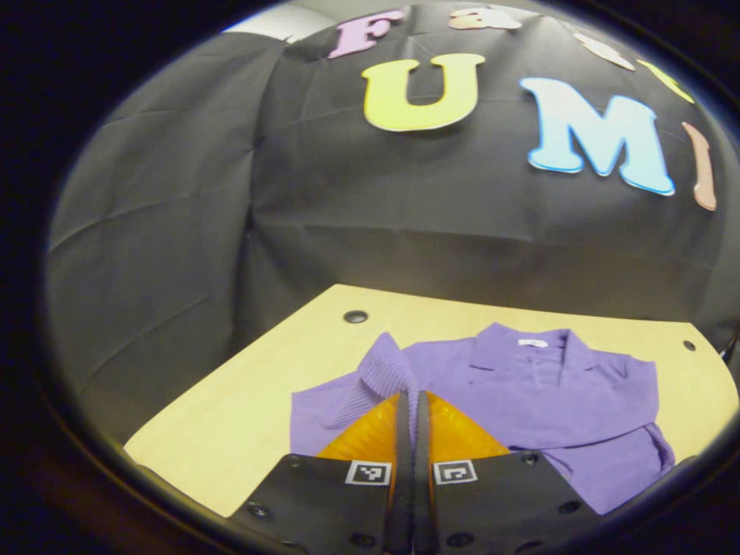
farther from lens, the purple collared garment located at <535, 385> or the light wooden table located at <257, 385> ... the light wooden table
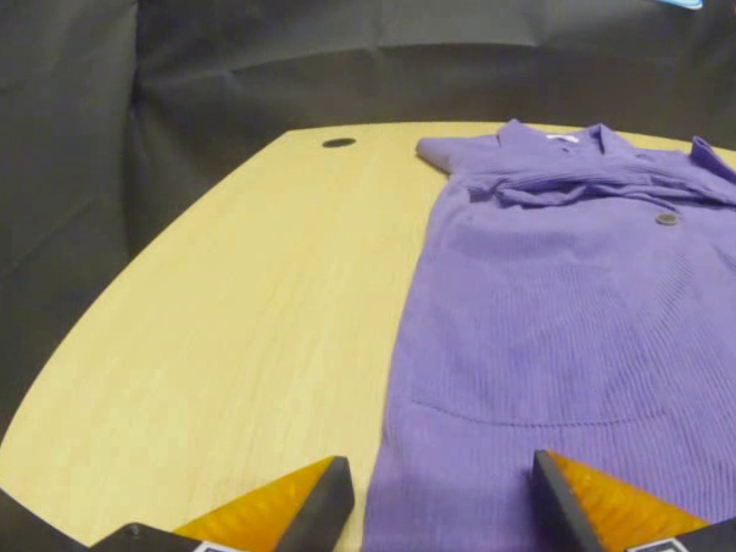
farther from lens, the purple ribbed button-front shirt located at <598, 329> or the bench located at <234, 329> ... the bench
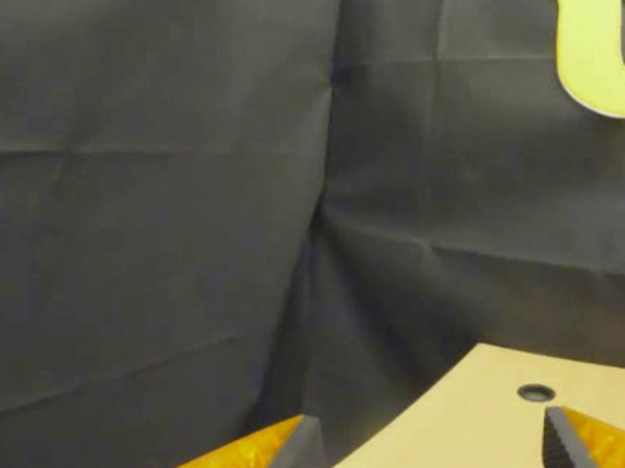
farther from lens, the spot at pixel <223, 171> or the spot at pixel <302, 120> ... the spot at pixel <302, 120>
